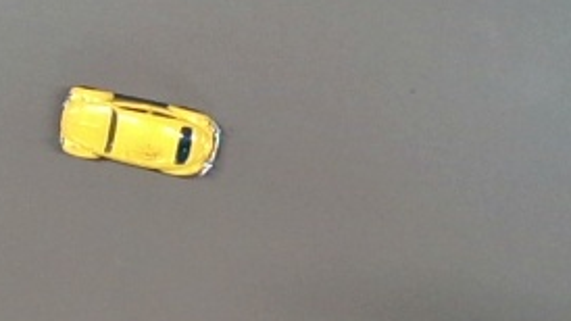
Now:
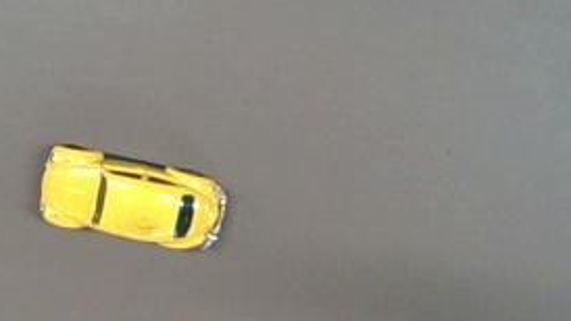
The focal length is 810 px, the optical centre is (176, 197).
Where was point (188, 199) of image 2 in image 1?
[187, 131]
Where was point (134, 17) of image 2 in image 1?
out of view
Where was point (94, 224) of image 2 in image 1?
[107, 153]
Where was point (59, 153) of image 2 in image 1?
[76, 93]
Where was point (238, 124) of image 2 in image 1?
[230, 67]
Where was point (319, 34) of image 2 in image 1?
out of view
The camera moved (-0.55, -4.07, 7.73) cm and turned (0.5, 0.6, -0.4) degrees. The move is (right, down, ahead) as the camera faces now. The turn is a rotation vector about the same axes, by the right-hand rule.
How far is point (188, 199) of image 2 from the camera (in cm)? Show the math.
In image 1: (187, 131)
Lens distortion: small
With the camera's turn undone = (187, 131) rotated by (-0.5, -0.6, 0.4) degrees = (179, 138)
Shift in y = 138 - 199 = -61 px
Pixels from centre = 138 - 197 = -59 px
Depth = (focal length * move down - pixels from centre * move ahead) / shift = (810 * (-4.07) - (-59) * 7.73) / (-61) = (-3296.7 - (-456.07)) / (-61) = -2840.63 / (-61) = 46.6 cm
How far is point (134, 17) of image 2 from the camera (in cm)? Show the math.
In image 1: out of view, so can't triangulate
Depth ~ 47.7 cm
